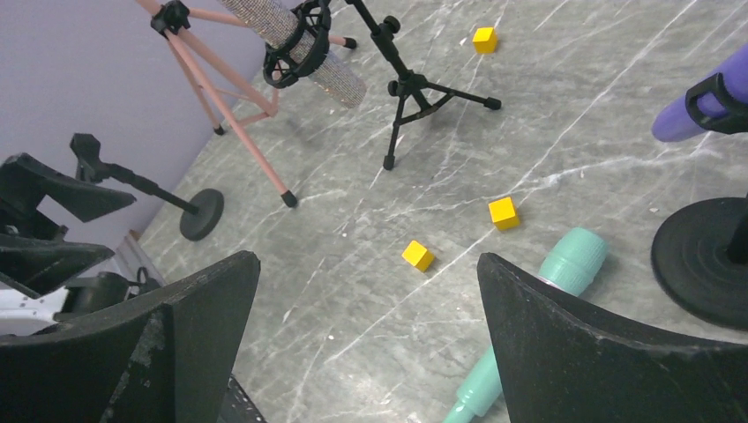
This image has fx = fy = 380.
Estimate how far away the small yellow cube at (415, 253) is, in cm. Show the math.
True size ≈ 3.4 cm
Opposite edges: (407, 248), (430, 264)
Apparent size = √((430 − 407)² + (264 − 248)²) = 28 px
Depth = focal length × true size ÷ apparent size = 380 × 3.4 ÷ 28 = 46.1 cm
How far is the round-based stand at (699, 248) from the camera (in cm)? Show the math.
True size ≈ 10.3 cm
Opposite edges: (699, 202), (699, 316)
Apparent size = 316 − 202 = 114 px
Depth = focal length × true size ÷ apparent size = 380 × 10.3 ÷ 114 = 34.3 cm
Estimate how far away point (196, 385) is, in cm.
10.1
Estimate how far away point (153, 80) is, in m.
0.794
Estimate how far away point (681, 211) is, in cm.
35.0
